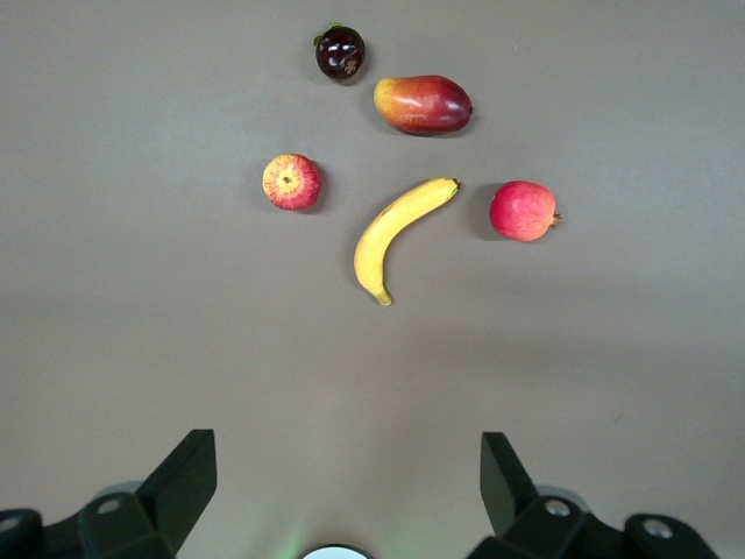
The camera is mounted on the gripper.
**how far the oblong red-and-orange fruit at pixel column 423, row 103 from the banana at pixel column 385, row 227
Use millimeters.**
Roughly 157 millimeters

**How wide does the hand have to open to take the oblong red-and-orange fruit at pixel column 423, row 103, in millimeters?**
Roughly 67 millimeters

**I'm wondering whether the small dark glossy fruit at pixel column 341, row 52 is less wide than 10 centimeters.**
Yes

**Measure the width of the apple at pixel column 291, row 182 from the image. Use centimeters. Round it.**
Roughly 7 centimeters

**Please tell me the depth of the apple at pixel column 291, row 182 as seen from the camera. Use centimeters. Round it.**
Roughly 56 centimeters

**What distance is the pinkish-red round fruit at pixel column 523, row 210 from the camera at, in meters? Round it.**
Roughly 0.54 meters

